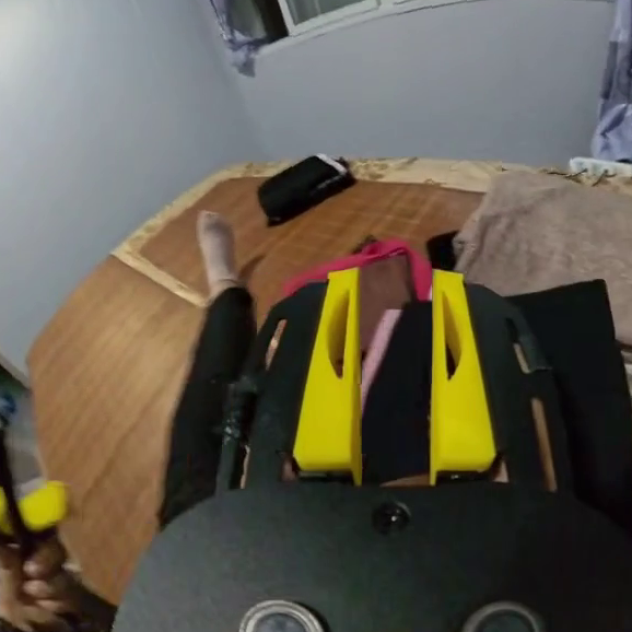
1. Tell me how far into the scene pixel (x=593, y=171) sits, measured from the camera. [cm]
64.5 cm
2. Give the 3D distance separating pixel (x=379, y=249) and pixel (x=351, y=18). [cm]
137.8 cm
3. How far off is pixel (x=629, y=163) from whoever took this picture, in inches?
22.9 in
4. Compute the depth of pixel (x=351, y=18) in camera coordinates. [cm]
107.8 cm
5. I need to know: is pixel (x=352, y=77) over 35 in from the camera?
Yes
